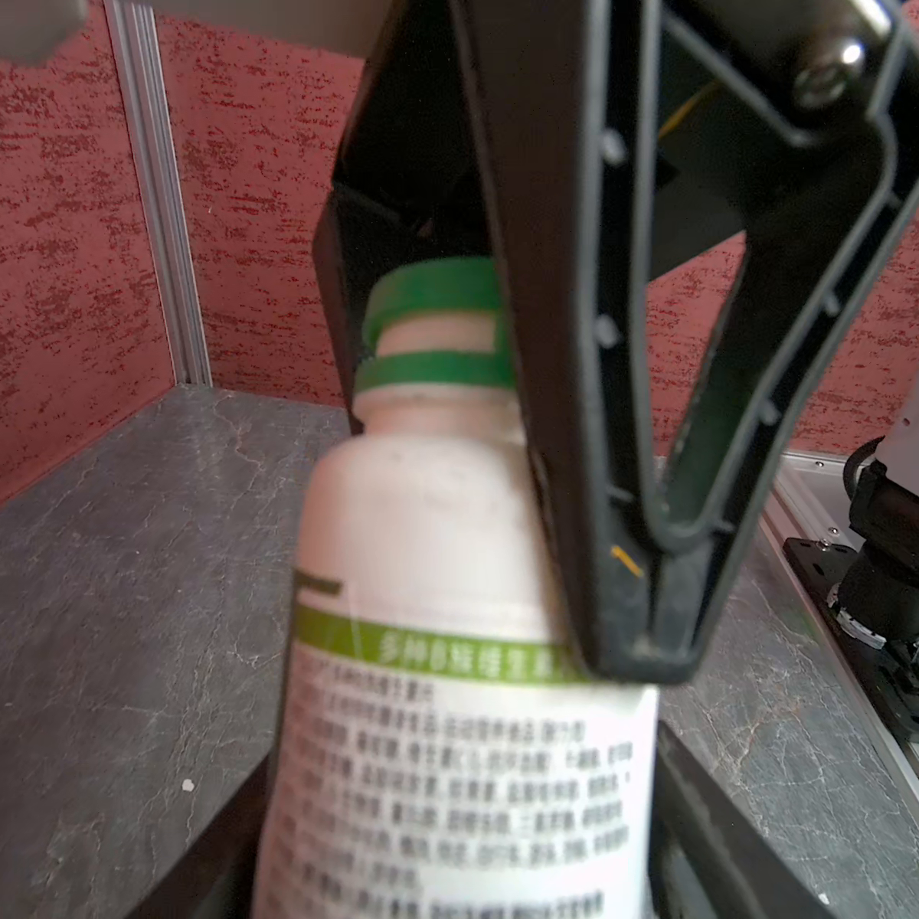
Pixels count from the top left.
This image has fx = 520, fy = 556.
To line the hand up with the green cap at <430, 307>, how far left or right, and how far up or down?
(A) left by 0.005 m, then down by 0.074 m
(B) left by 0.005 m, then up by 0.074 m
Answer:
(B)
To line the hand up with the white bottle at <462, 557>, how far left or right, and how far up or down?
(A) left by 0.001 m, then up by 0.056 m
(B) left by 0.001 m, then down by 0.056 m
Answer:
(A)
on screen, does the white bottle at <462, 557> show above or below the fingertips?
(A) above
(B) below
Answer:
(A)
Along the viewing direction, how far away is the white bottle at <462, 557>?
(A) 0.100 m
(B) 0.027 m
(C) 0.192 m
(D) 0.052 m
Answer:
(D)
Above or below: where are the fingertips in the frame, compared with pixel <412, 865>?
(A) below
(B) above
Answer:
(B)
